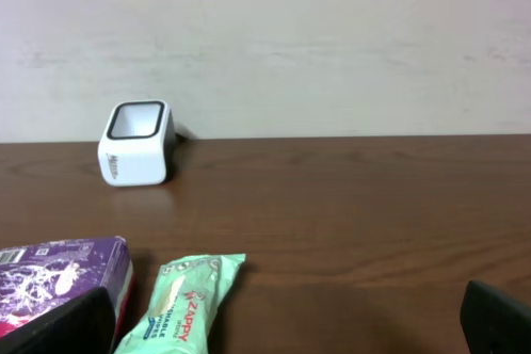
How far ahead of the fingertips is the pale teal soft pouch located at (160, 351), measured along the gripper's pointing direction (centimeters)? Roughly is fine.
Along the tool axis, the pale teal soft pouch located at (160, 351) sits beyond the tool tip by 9 cm.

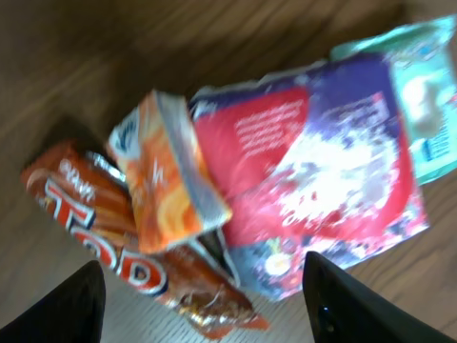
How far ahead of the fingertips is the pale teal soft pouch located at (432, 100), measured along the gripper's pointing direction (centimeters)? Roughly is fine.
Along the tool axis, the pale teal soft pouch located at (432, 100) sits beyond the tool tip by 14 cm.

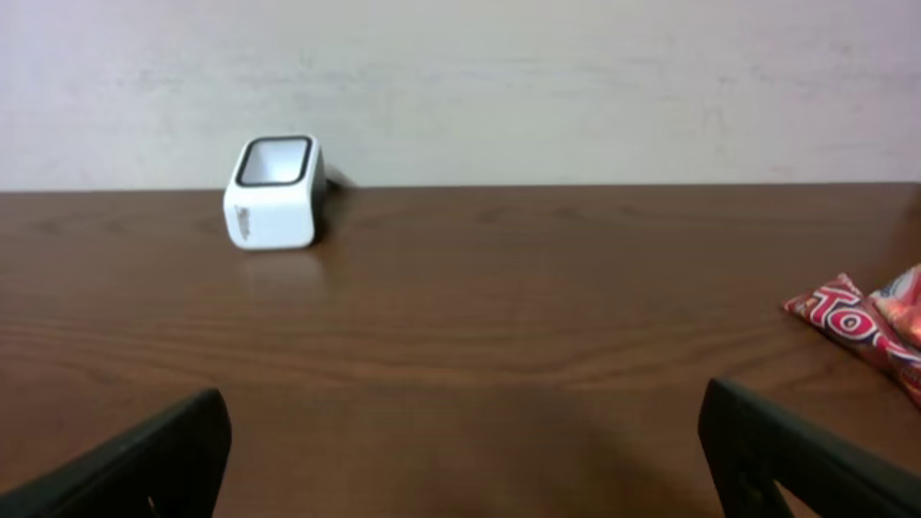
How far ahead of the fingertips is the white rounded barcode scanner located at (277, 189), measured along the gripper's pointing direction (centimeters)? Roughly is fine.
Along the tool axis, the white rounded barcode scanner located at (277, 189) sits beyond the tool tip by 36 cm.

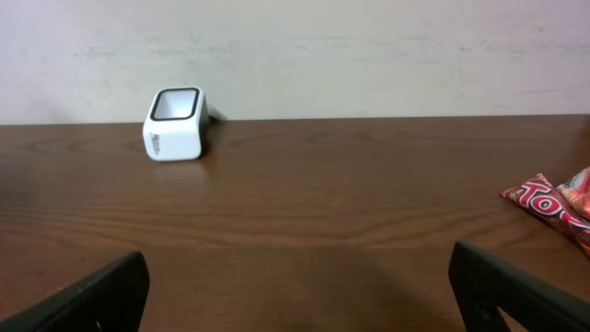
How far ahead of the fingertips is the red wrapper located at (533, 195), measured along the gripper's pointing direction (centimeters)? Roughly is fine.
Along the tool axis, the red wrapper located at (533, 195) sits beyond the tool tip by 23 cm.

